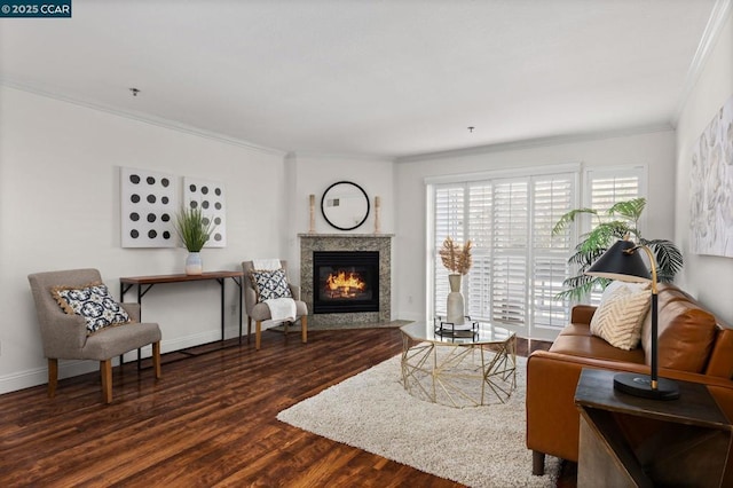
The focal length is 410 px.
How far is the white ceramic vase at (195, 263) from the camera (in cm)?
438.3
